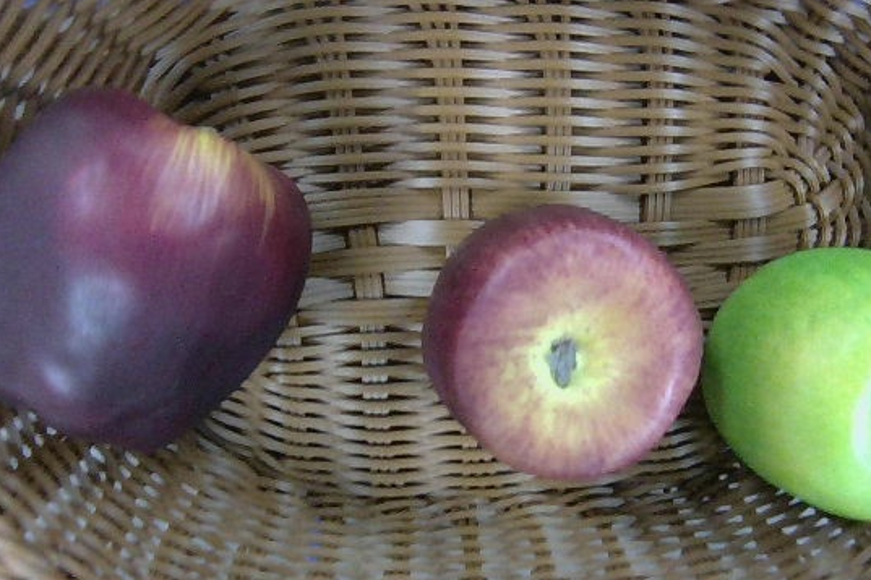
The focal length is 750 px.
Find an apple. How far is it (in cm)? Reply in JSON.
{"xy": [565, 336], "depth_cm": 18.9}
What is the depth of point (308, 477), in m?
0.256
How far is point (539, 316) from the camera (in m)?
0.187
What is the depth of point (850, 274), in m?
0.216
